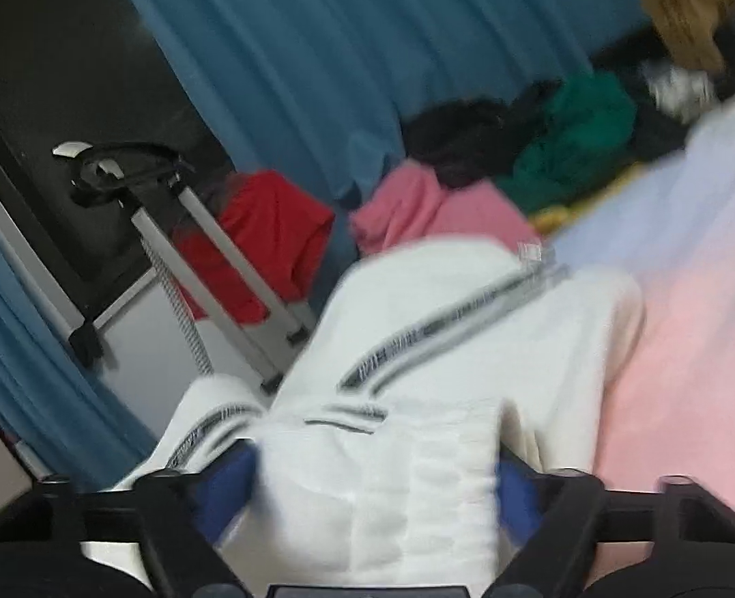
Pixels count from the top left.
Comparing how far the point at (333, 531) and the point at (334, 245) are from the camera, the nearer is the point at (333, 531).
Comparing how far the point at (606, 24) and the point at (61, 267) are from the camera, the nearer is the point at (606, 24).
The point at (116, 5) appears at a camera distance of 130 centimetres.
